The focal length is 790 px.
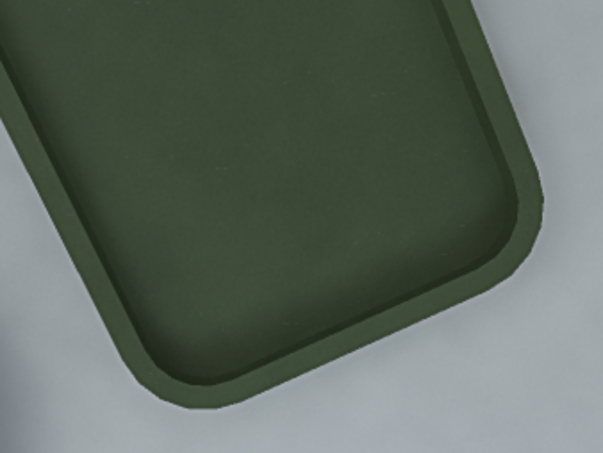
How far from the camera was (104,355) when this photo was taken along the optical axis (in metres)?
0.24

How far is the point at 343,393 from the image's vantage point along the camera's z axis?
24.5cm

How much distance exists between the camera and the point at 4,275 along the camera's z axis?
0.771ft

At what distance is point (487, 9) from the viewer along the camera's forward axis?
0.787 feet

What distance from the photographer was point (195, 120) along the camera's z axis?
0.765 ft

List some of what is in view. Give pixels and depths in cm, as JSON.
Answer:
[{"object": "tray", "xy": [239, 107], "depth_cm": 23.4}]

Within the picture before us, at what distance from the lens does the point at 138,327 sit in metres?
0.23
